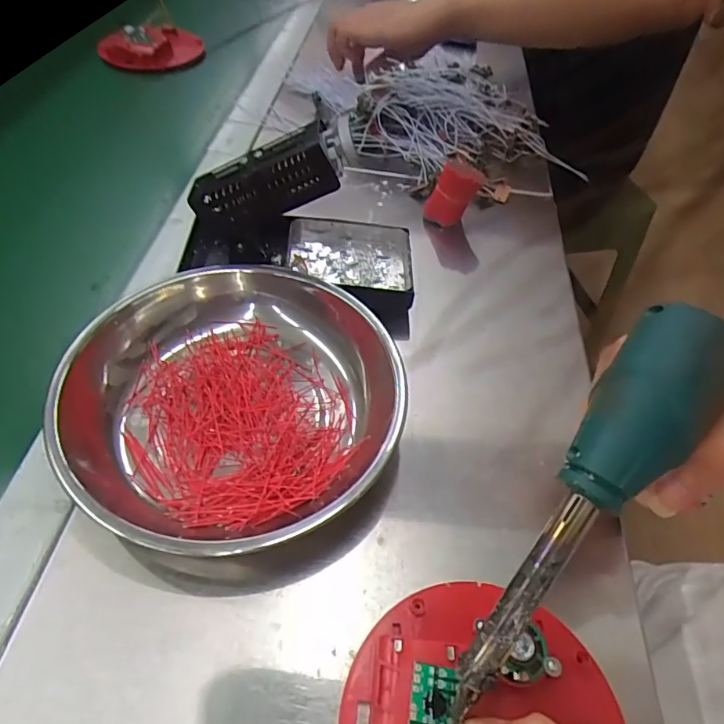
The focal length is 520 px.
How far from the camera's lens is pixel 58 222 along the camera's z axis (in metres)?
0.892

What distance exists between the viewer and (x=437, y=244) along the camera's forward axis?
475mm

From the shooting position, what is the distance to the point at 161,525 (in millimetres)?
269

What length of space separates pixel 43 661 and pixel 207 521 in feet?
0.291

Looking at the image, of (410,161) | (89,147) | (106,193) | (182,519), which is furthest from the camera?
(106,193)

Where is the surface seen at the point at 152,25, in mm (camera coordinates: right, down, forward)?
(-255, -409, 636)

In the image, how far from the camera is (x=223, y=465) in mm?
296

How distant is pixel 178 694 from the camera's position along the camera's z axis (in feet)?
0.754

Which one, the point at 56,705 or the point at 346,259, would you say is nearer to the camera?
the point at 56,705

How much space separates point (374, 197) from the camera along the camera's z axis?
1.604 ft

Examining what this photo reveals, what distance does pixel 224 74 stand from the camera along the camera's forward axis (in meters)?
1.166

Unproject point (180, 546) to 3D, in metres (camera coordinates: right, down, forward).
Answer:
(-0.083, 0.084, 0.238)

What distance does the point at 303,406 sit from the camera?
12.90 inches

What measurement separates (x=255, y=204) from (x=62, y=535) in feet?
0.734

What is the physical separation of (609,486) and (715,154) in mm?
1039

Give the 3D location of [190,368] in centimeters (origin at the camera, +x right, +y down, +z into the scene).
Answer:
(-10.9, 0.4, 33.2)

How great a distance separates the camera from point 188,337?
1.155 feet

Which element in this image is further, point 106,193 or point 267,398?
point 106,193

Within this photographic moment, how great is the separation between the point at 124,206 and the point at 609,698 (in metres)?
0.932

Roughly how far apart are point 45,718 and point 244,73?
1.254 m

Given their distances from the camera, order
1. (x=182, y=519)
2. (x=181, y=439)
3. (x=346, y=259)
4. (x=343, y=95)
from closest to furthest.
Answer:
(x=182, y=519)
(x=181, y=439)
(x=346, y=259)
(x=343, y=95)

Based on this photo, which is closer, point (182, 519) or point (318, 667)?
point (318, 667)

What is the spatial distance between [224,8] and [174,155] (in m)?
0.315
